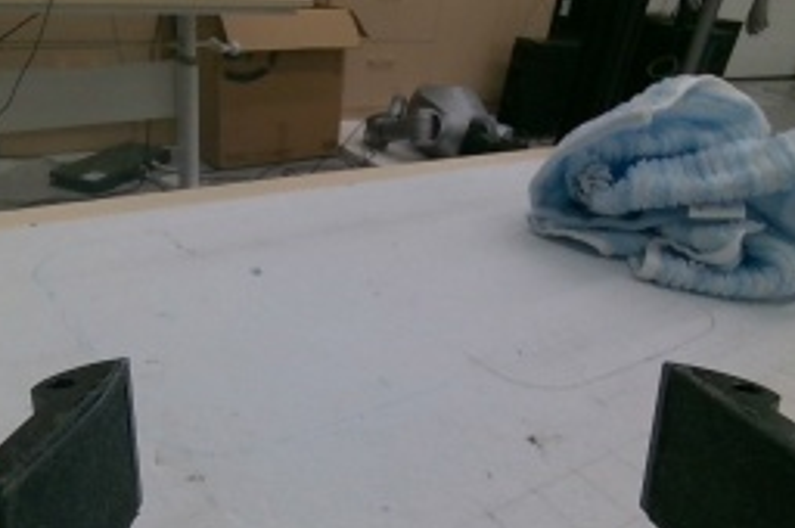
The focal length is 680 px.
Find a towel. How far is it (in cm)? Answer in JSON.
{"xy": [694, 194], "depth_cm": 33.9}
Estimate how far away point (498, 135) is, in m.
2.421
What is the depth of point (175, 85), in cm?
184.8
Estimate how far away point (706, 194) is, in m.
0.337
